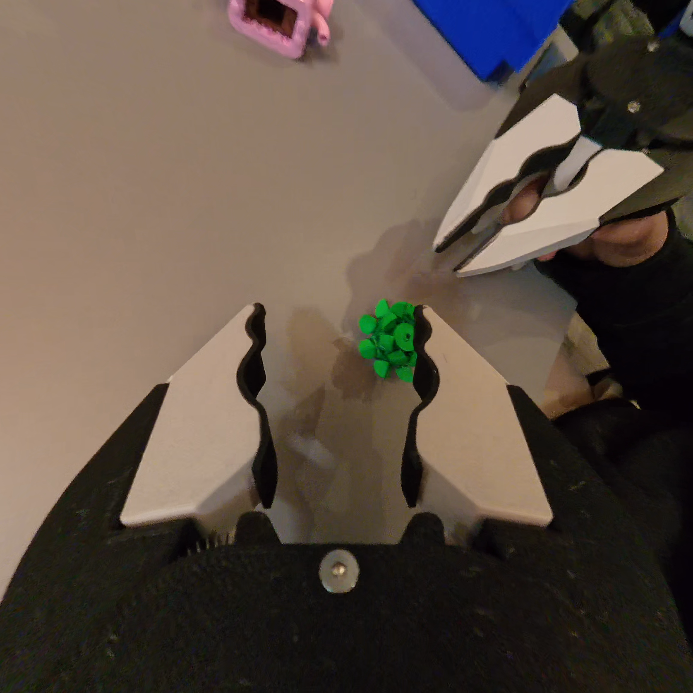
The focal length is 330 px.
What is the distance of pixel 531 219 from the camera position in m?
0.154

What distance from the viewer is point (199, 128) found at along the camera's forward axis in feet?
0.635

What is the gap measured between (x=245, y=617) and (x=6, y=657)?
1.26 inches

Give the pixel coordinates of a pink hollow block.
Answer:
(272, 3)

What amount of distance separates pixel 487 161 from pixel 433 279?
3.58 inches

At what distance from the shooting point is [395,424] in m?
0.208

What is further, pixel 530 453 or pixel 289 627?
pixel 530 453

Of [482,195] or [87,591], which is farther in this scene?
[482,195]

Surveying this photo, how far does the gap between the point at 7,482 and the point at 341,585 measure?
15.4cm

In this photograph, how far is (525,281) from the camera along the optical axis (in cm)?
28.7

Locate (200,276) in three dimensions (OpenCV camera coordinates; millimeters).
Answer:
(-78, -37, 177)

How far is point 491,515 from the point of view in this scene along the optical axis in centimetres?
6.2

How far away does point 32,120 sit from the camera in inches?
6.26

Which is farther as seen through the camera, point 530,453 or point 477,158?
point 477,158

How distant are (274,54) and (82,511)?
0.931ft

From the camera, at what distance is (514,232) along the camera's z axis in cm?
15.4

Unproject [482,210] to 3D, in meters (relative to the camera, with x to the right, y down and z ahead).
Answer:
(0.066, -0.066, 0.161)

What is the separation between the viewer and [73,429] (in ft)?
0.468
